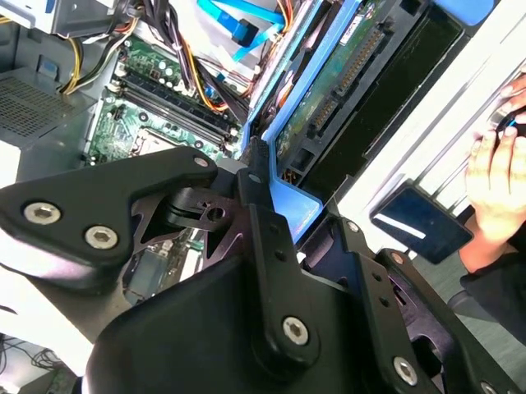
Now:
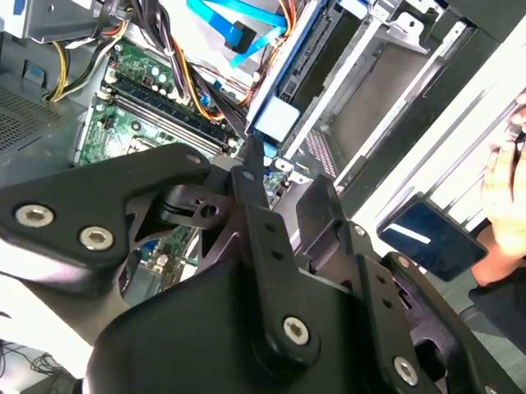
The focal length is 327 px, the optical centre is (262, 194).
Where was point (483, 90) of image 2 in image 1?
[467, 82]
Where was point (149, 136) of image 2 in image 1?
[155, 127]
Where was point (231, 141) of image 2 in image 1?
[233, 130]
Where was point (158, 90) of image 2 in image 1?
[164, 83]
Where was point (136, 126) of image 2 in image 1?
[143, 117]
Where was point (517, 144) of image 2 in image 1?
[498, 133]
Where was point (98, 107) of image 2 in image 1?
[108, 100]
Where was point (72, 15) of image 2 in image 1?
[92, 13]
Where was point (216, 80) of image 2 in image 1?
[219, 73]
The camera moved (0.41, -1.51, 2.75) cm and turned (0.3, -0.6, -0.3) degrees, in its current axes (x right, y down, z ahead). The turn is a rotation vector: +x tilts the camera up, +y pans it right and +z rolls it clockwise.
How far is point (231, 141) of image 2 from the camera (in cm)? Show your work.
Match in image 1: (233, 130)
Lens distortion: small
With the camera's turn undone = (233, 130) rotated by (-0.3, 0.6, 0.3) degrees = (237, 132)
Disparity in y = 132 - 141 = -9 px, too small to triangulate
Depth: about 36.4 cm
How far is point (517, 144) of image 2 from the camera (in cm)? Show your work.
Match in image 1: (498, 133)
Lens distortion: small
With the camera's turn undone = (498, 133) rotated by (-0.3, 0.6, 0.3) degrees = (503, 136)
Disparity in x = 503 - 517 = -14 px
Pixels from centre = 503 - 262 = 241 px
Depth = (focal length * move right - pixels from centre * move ahead) / disparity = (327 * 0.41 - 241 * 2.75) / (-14) = (134.07 - 662.75) / (-14) = -528.68 / (-14) = 37.8 cm
